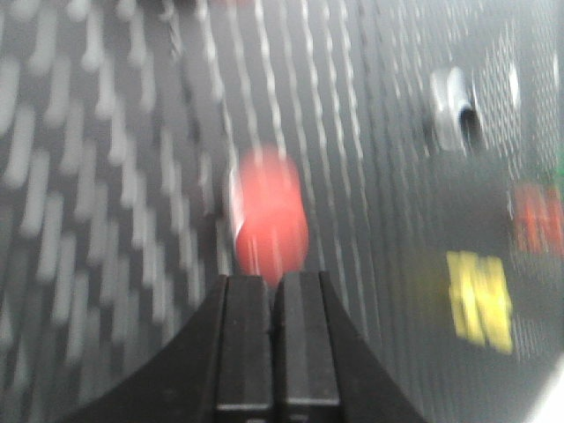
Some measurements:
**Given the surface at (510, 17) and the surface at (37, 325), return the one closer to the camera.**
Should be the surface at (37, 325).

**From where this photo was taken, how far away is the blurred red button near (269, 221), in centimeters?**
17 cm from the camera.

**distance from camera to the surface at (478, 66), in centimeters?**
The camera is 38 cm from the surface at (478, 66).

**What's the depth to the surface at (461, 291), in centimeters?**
36 cm or so.

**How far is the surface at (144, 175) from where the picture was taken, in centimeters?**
The camera is 18 cm from the surface at (144, 175).

